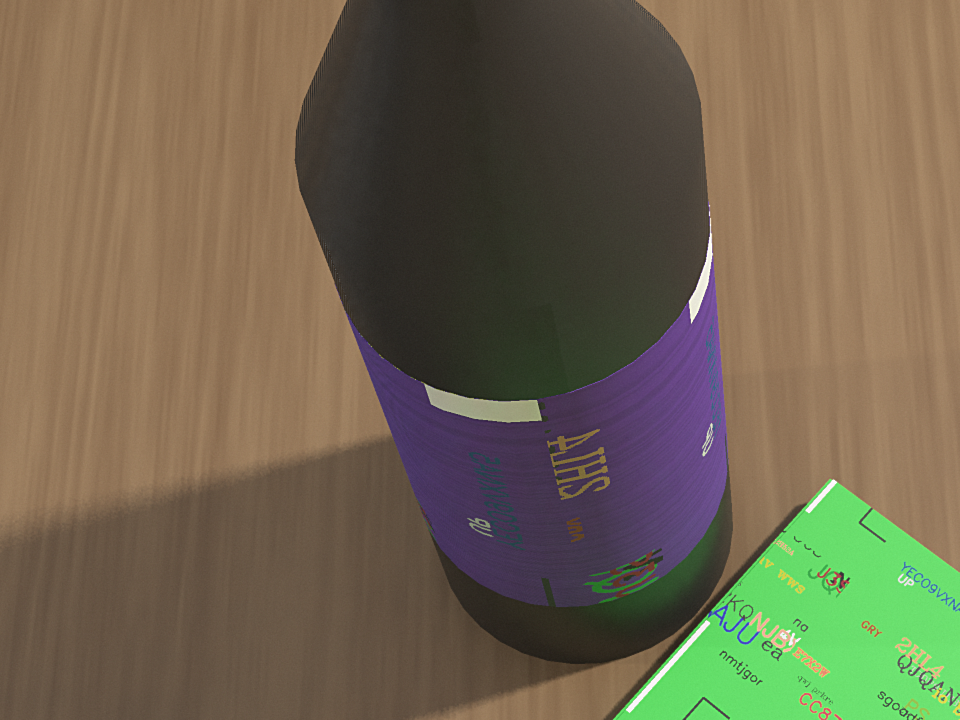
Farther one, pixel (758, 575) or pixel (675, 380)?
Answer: Pixel (758, 575) is further away.
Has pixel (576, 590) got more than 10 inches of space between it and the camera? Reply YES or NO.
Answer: YES
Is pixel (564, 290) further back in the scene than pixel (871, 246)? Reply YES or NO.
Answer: NO
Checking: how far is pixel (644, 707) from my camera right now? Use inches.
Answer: 21.8 inches.
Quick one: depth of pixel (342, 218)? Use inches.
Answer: It's roughly 16.2 inches from the lens.
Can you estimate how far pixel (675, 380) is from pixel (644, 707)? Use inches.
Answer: They're about 4.7 inches apart.
